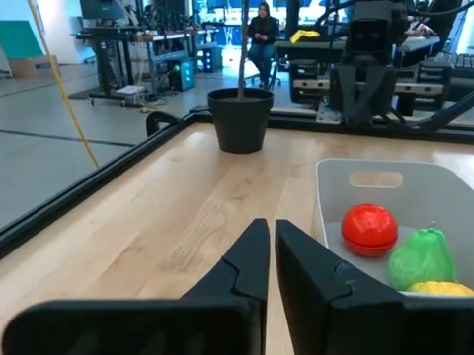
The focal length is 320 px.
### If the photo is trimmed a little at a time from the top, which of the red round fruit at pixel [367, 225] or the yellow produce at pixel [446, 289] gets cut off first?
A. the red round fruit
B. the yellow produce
A. the red round fruit

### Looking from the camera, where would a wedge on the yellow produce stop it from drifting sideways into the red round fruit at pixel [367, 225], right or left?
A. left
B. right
A. left

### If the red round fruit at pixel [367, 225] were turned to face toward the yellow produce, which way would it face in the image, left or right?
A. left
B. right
B. right

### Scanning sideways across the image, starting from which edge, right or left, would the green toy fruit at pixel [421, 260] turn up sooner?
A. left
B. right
B. right

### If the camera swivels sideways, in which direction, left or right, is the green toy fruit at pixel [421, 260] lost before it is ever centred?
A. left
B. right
A. left

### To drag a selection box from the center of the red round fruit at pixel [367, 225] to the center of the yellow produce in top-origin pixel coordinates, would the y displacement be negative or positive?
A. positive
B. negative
A. positive

